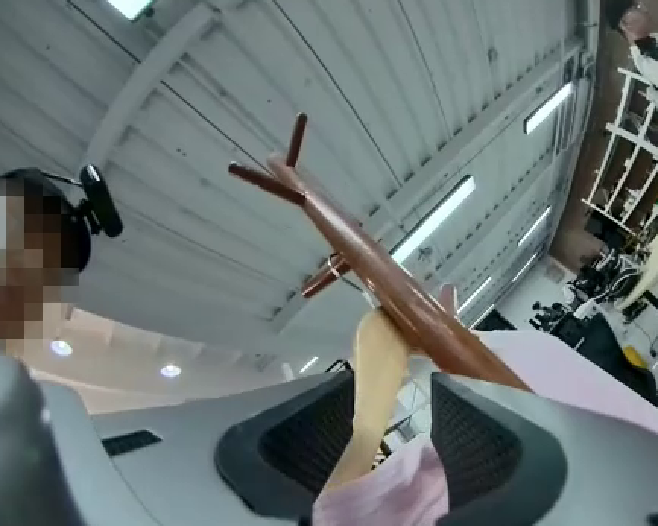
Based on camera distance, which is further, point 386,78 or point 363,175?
point 363,175

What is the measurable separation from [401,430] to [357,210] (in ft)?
8.687

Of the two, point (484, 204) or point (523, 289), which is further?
point (523, 289)

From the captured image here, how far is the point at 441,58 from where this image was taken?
4.341 ft

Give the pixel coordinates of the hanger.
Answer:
(370,388)

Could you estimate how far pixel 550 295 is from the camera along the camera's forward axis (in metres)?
4.006

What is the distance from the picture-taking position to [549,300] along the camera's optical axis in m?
4.021

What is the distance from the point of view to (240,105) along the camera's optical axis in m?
1.213

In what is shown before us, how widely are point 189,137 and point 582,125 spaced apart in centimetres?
532.3

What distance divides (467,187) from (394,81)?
1.191 meters

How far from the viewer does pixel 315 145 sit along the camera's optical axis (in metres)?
1.540

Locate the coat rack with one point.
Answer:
[398,274]

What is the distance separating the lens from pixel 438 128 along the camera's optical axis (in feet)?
5.812

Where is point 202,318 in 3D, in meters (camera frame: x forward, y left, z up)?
(1.940, 1.099, -0.468)

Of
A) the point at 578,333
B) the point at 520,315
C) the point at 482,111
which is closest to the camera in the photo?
the point at 578,333

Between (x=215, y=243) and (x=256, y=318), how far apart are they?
947 millimetres

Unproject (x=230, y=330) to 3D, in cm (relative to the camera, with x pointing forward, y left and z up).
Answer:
(207.9, 91.4, -60.5)

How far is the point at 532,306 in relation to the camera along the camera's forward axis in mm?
4235

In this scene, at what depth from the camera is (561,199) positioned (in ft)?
10.517
